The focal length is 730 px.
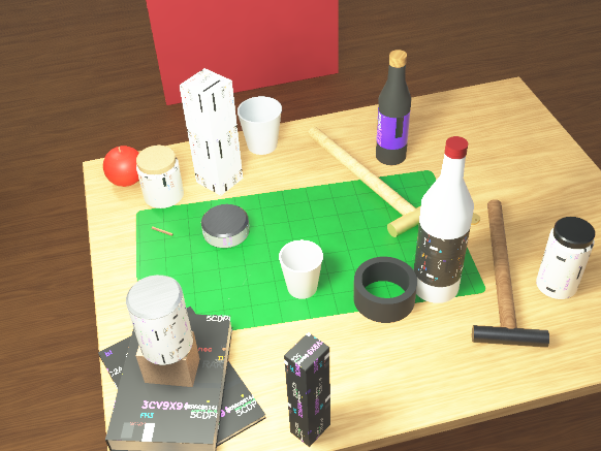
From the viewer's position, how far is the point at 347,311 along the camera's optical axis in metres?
1.20

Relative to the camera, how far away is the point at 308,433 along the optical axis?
1.00 meters

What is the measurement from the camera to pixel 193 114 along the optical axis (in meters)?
1.29

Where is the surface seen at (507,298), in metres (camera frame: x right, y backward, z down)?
(0.326, -1.174, 0.116)

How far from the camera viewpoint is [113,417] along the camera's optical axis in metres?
1.02

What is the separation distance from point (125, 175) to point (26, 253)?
40.49 inches

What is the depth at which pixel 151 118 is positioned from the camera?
2.73 m

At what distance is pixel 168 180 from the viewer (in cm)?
133.5

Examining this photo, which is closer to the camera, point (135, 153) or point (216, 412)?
point (216, 412)

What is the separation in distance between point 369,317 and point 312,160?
16.03 inches

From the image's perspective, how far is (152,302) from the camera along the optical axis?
935 millimetres

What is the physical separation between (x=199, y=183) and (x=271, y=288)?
305mm

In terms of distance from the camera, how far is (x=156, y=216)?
53.86 inches

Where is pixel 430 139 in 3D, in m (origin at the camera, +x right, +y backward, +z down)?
(0.262, -1.500, -0.173)

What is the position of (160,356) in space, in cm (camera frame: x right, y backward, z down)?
(-18.8, -97.9, 17.6)

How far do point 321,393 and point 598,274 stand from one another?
55.4cm

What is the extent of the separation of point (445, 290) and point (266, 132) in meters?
0.48

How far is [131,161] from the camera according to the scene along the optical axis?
4.544 feet
